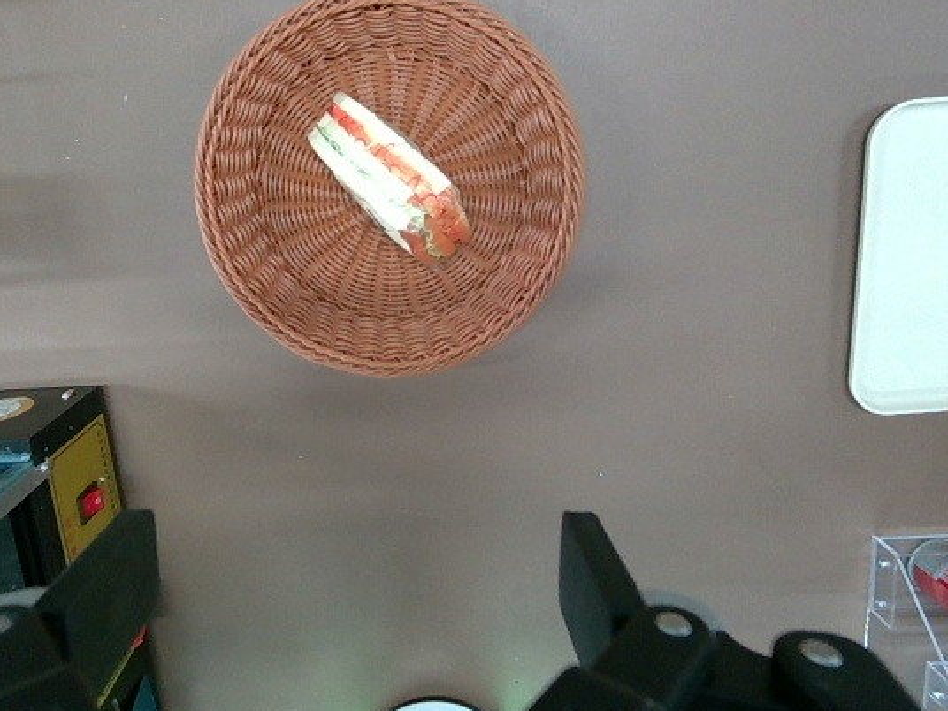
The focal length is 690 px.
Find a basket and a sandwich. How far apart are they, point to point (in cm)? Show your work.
Basket: pixel (255, 248), depth ≈ 55.9 cm
Sandwich: pixel (388, 175), depth ≈ 46.4 cm
Difference across the image ≈ 11.9 cm
Depth difference = 55.9 − 46.4 = 9.5 cm
Distance = √(difference across the image² + depth difference²) = √(11.9² + 9.5²) = 15.2 cm
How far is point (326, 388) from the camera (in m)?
0.617
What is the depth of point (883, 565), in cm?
63.8
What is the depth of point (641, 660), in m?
0.096
